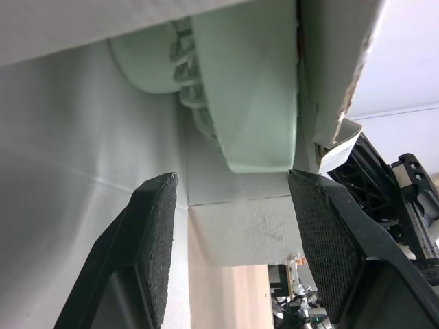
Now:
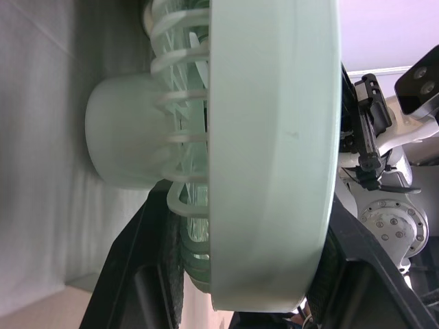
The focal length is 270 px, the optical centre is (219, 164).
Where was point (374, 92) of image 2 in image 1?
[417, 176]
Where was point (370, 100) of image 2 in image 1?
[414, 187]
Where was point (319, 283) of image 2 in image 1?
on the gripper
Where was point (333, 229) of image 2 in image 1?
on the gripper
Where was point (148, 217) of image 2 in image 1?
on the gripper
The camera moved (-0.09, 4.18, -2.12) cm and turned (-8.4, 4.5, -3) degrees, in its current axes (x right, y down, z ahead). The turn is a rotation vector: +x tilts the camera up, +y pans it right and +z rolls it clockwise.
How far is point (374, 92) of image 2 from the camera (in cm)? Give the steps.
Same point in image 1: (417, 176)
Lens distortion: small
Without the rotation = (417, 176) rotated by (8.4, -4.5, 3) degrees = (387, 146)
Disparity in y = 146 − 92 = 54 px
Pixels from centre = 146 − 164 = -18 px
Depth = (focal length × move down − pixels from centre × move ahead) ÷ disparity = (270 × 4.18 − (-18) × (-2.12)) ÷ 54 = (1128.6 − 38.16) ÷ 54 = 1090.44 ÷ 54 = 20.2 cm
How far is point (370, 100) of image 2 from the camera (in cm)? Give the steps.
Same point in image 1: (414, 187)
Lens distortion: small
Without the rotation = (414, 187) rotated by (8.4, -4.5, 3) degrees = (382, 156)
Disparity in y = 156 − 100 = 56 px
Pixels from centre = 156 − 164 = -8 px
Depth = (focal length × move down − pixels from centre × move ahead) ÷ disparity = (270 × 4.18 − (-8) × (-2.12)) ÷ 56 = (1128.6 − 16.96) ÷ 56 = 1111.64 ÷ 56 = 19.9 cm
